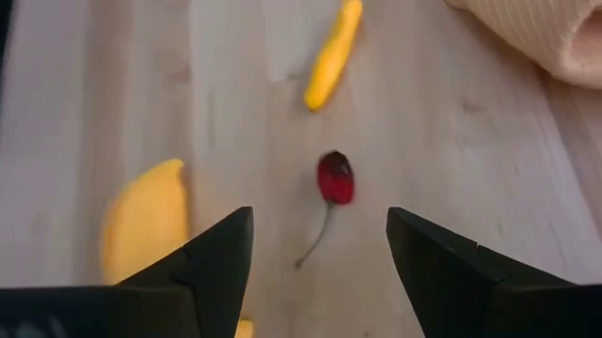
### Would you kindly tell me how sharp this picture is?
The picture is rather soft and blurry, with little fine detail visible.

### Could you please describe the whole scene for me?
A light wooden-looking surface holds a few scattered items, including a small dark red fruit-like object with a thin stem and some yellow objects. A beige textured item sits in the upper right corner. Two black gripper fingers reach in from the bottom of the view.

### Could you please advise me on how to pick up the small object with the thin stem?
Close the fingers gently around its rounded body, and avoid pulling on the thin stem.

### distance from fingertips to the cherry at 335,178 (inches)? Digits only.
1.1

